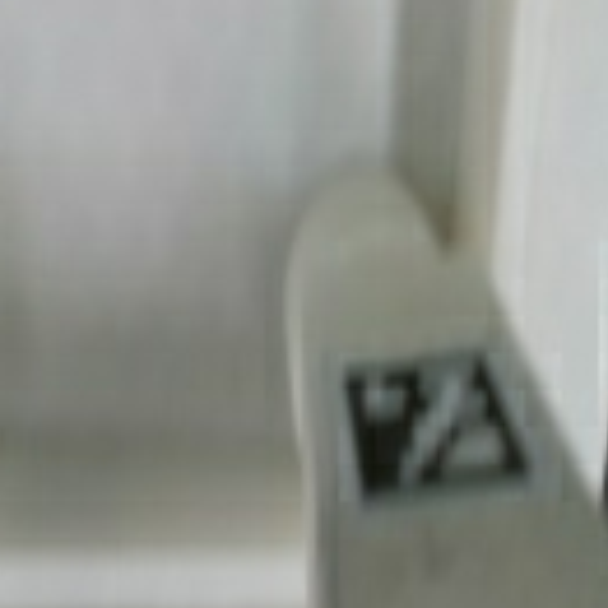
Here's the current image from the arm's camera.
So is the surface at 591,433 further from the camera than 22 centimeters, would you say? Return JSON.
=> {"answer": false}
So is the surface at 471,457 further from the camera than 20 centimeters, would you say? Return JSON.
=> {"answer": false}
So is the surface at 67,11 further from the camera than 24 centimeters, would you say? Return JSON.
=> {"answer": false}
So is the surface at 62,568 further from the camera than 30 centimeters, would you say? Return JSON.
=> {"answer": false}
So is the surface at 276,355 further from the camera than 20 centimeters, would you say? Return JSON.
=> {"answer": false}
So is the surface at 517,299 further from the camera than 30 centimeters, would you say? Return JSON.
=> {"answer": false}
